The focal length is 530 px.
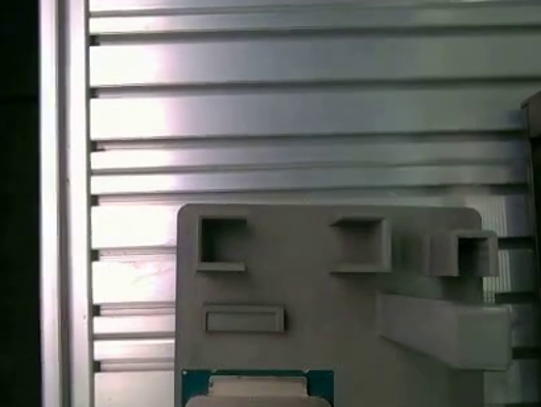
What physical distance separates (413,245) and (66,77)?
0.28 meters

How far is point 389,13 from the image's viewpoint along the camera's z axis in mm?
408

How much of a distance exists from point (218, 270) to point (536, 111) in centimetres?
24.2

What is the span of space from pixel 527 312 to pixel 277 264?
18.5 cm

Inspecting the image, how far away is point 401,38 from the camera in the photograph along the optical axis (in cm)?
40.6

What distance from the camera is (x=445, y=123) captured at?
1.315 feet

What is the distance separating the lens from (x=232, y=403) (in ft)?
0.48

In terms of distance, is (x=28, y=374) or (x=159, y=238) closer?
(x=159, y=238)

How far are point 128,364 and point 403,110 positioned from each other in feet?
0.89

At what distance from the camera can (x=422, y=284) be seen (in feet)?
1.25

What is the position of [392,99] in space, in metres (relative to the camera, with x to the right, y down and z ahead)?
(0.089, -0.075, 0.400)

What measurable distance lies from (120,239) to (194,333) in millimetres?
86

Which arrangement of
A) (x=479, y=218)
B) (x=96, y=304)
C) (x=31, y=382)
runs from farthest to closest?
1. (x=31, y=382)
2. (x=479, y=218)
3. (x=96, y=304)

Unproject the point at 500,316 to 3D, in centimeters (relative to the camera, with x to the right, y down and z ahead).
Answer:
(10.2, 5.1, 23.9)

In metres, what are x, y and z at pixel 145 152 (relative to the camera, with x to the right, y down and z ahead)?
(-0.092, -0.037, 0.381)

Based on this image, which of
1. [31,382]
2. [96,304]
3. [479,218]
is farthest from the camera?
[31,382]

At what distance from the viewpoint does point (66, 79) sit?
383 millimetres

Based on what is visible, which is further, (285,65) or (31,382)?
(31,382)

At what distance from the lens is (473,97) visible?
1.329 feet

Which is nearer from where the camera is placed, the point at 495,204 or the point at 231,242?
the point at 231,242

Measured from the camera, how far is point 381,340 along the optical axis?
0.37m

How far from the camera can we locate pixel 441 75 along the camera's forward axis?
40.5 cm

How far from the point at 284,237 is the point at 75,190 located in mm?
155
